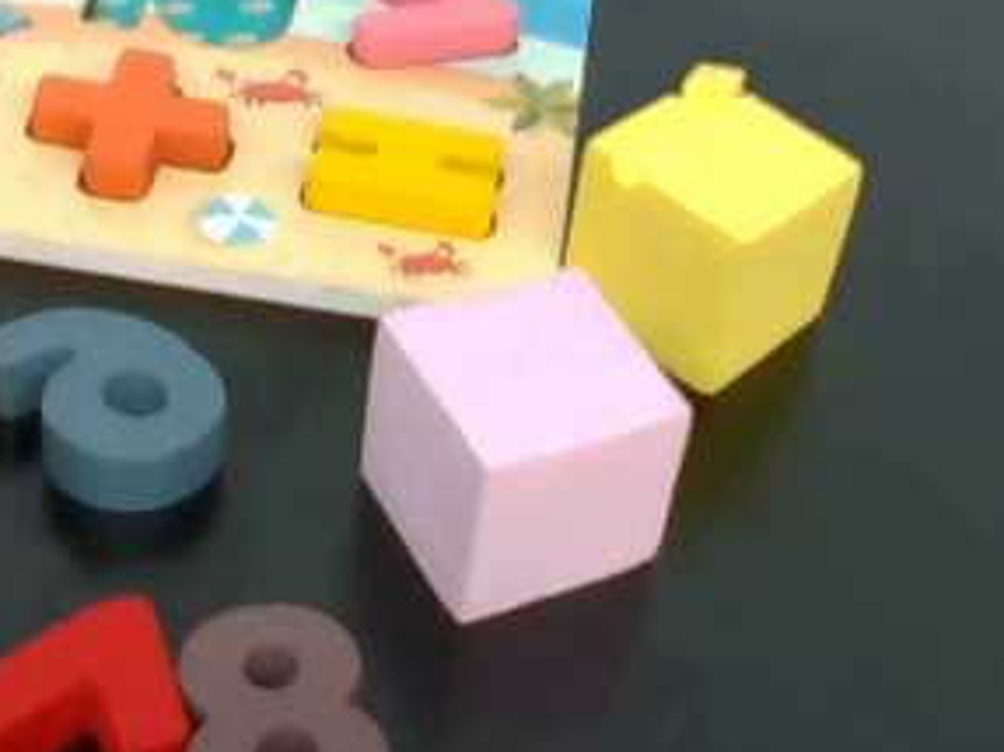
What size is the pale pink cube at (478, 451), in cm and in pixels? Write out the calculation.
Actual size ≈ 4.4 cm
Edge pixels: (372, 487), (674, 387)
Size in pixels = √((674 - 372)² + (487 - 387)²) = 318 px
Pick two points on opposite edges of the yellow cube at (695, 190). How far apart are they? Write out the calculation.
Actual size ≈ 4.4 cm
Edge pixels: (630, 117), (810, 321)
Size in pixels = √((810 - 630)² + (321 - 117)²) = 272 px
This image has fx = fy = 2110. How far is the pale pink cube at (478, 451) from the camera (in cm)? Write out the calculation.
Distance from the camera = focal length · actual size / size in pixels = 2110 · 4.4 / 318 = 29.2 cm
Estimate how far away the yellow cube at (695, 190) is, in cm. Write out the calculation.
Distance from the camera = focal length · actual size / size in pixels = 2110 · 4.4 / 272 = 34.1 cm
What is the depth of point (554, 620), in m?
0.28
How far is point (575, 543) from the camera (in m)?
0.28
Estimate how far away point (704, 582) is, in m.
0.29
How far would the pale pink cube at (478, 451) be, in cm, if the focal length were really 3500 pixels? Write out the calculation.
Distance from the camera = focal length · actual size / size in pixels = 3500 · 4.4 / 318 = 48.4 cm
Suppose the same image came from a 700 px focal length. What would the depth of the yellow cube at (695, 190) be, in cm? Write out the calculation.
Distance from the camera = focal length · actual size / size in pixels = 700 · 4.4 / 272 = 11.3 cm
